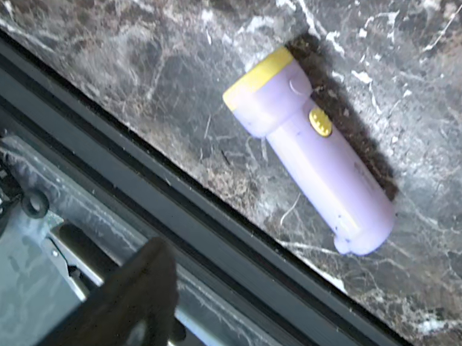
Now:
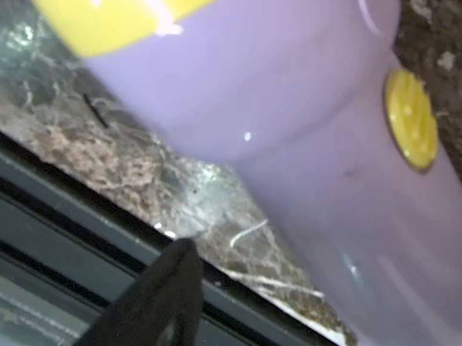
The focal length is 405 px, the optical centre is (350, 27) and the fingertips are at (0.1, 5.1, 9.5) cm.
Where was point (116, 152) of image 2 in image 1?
[232, 177]
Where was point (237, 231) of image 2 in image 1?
[283, 214]
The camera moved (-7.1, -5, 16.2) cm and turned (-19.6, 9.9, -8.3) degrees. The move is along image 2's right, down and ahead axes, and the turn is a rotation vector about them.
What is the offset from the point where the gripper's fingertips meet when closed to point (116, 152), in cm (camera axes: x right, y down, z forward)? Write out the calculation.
In image 1: (232, 177)
Lens distortion: small, but non-square pixels can throw off triangulation
Estimated depth ~ 11.6 cm
Right of the camera ~ -6.7 cm
Down from the camera ~ 3.4 cm
Offset = (right, down, depth) - fingertips = (-6.7, 3.4, 11.6) - (0.1, 5.1, 9.5) = (-6.8, -1.7, 2.1) cm
Between the fingers? no
